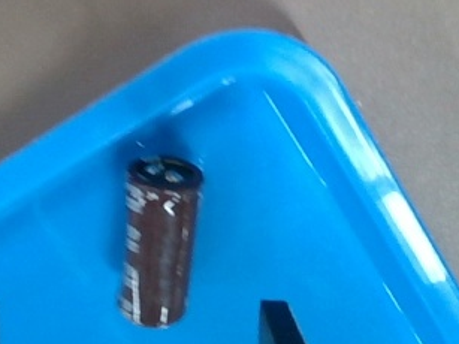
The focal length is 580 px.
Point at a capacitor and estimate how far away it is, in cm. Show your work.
Pixel: (160, 241)
Edges: (152, 328), (166, 156)
Apparent size = √((166 − 152)² + (328 − 156)²) = 173 px
True size ≈ 6.8 cm
Depth = focal length × true size ÷ apparent size = 580 × 6.8 ÷ 173 = 22.8 cm
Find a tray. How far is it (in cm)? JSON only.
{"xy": [383, 207], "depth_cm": 19.9}
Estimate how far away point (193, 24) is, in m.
0.216
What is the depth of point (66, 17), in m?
0.219
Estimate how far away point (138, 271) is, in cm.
21.9
